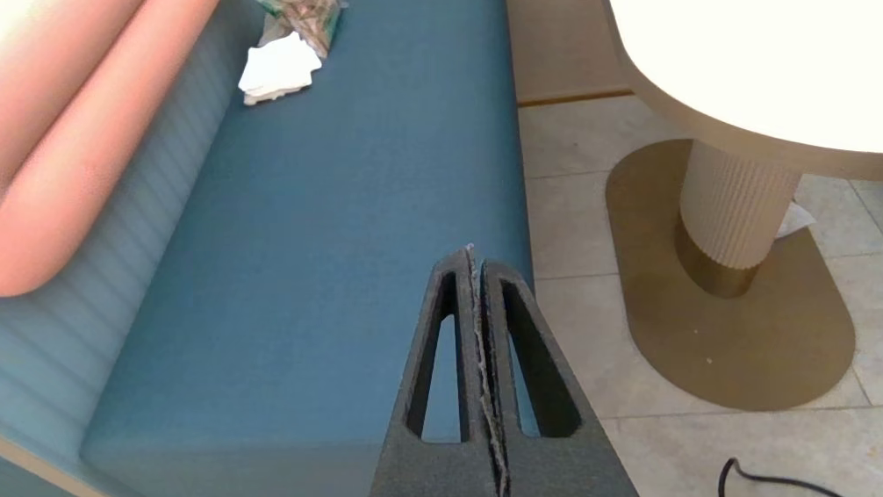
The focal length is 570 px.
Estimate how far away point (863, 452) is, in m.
0.88
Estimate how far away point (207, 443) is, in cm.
64.7
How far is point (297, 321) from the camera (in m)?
0.71
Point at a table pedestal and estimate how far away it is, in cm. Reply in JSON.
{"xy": [739, 318], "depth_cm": 104.0}
